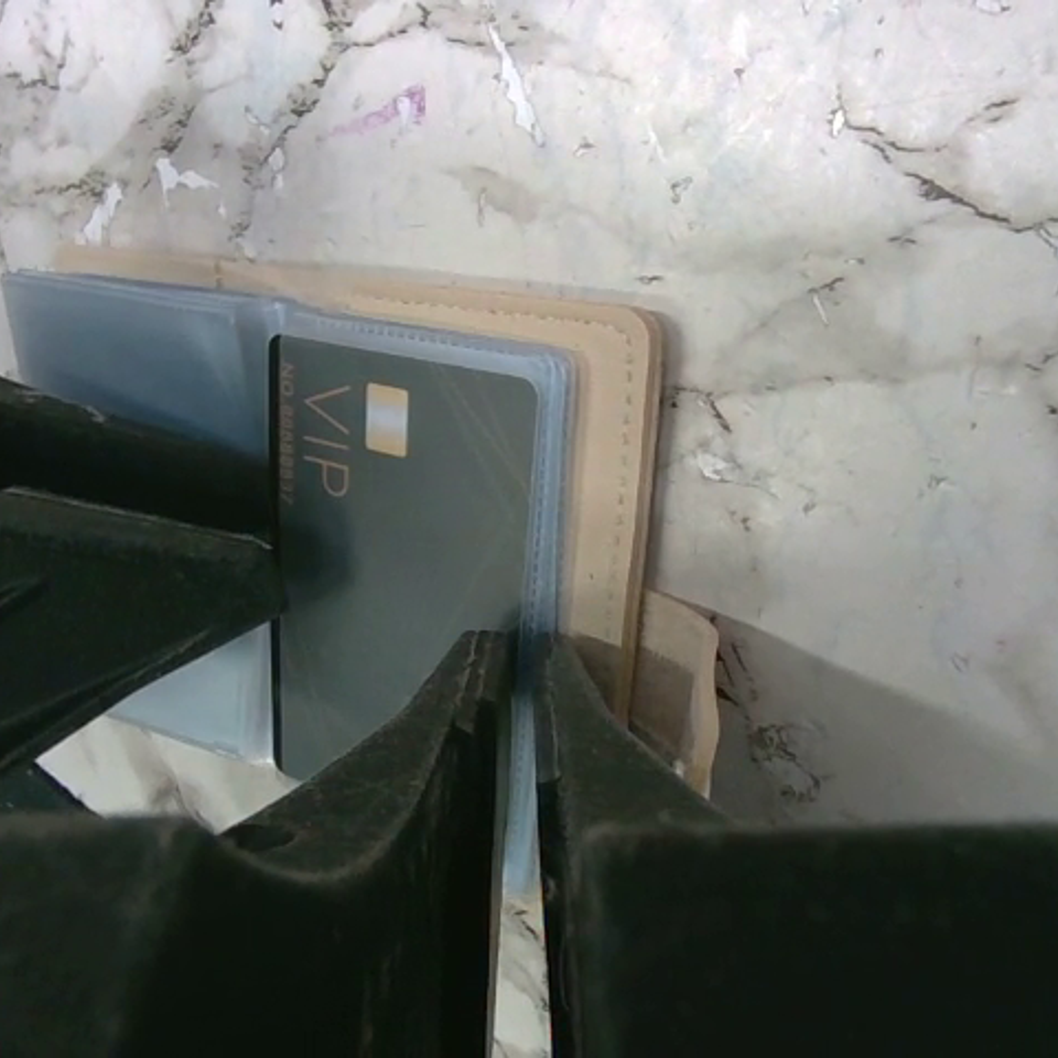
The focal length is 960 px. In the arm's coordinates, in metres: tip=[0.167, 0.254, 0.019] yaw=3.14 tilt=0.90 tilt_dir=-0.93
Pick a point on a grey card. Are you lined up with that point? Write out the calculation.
Grey card: pixel (402, 435)
Going straight down, the gripper lands at: (556, 641)
Offset right in the image ≈ -0.024 m
Offset up in the image ≈ 0.033 m
Image right, in the arm's axes = (cos(yaw), sin(yaw)) = (cos(3.14), sin(3.14)) = (-1.000, 0.002)
Image up, in the arm's axes = (-sin(yaw), cos(yaw)) = (-0.002, -1.000)
Move = offset right · image right + offset up · image up = -0.024 · (-1.000, 0.002) + 0.033 · (-0.002, -1.000) = (0.024, -0.033) m
New position = tip + move = (0.167, 0.254) + (0.024, -0.033) = (0.191, 0.221) m
Length of the move = √(0.024² + (-0.033)²) = 0.041 m
Lined up (within 0.02 m)? 0.041 ≥ 0.02, so no
